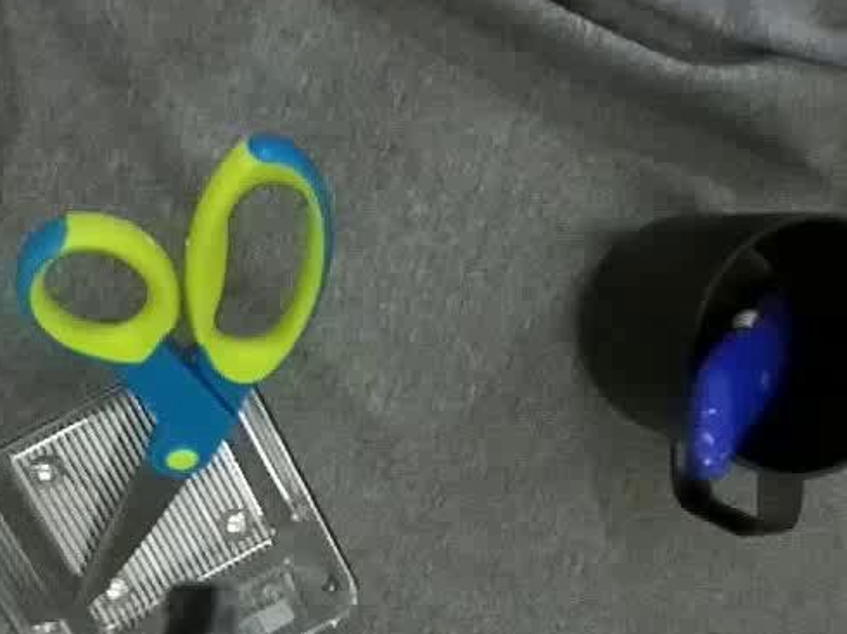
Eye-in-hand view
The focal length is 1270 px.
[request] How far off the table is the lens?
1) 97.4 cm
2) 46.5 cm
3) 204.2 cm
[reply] 2)
